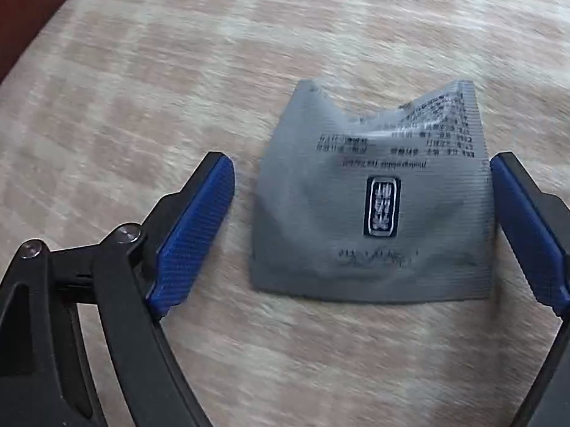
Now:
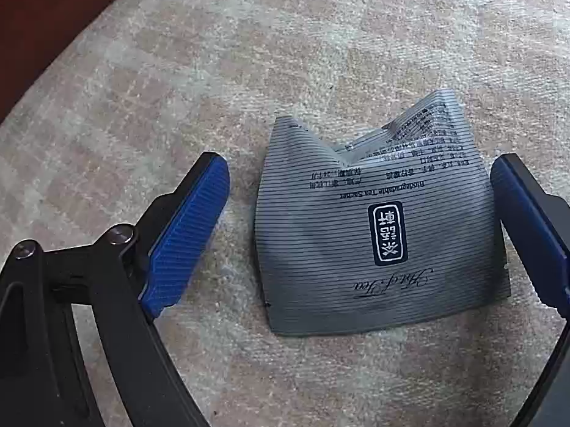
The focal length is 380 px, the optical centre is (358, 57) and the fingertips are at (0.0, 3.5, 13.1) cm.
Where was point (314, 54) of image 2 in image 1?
[209, 48]
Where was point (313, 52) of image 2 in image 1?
[208, 47]
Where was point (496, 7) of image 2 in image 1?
out of view
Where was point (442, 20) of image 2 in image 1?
[333, 2]
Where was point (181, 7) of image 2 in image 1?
[102, 18]
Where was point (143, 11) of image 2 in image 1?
[72, 25]
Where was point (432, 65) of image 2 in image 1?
[318, 48]
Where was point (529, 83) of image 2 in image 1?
[423, 58]
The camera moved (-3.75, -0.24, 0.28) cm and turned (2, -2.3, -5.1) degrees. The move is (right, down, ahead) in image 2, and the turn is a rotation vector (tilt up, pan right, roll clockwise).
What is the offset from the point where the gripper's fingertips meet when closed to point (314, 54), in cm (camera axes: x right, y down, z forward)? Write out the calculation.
Same point in image 1: (209, 48)
Lens distortion: too large to triangulate
Depth by eye ≈ 14.5 cm
Right of the camera = (x − centre x) × depth / focal length = (314 − 358) × 14.5 / 380 = -1.7 cm
Down from the camera = (y − centre y) × depth / focal length = (54 − 57) × 14.5 / 380 = -0.1 cm
From the fingertips = (right, down, depth) − fingertips = (-1.7, -0.1, 14.5) − (0.0, 3.5, 13.1) = (-1.7, -3.6, 1.4) cm
Is that point where the fingertips would close? no
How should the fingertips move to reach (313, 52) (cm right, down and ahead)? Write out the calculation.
Same point in image 1: (208, 47)
Lens distortion: too large to triangulate
Depth by eye ≈ 14.5 cm
Right of the camera = (x − centre x) × depth / focal length = (313 − 358) × 14.5 / 380 = -1.7 cm
Down from the camera = (y − centre y) × depth / focal length = (52 − 57) × 14.5 / 380 = -0.2 cm
From the fingertips = (right, down, depth) − fingertips = (-1.7, -0.2, 14.5) − (0.0, 3.5, 13.1) = (-1.7, -3.7, 1.4) cm
Is that point where the fingertips would close? no
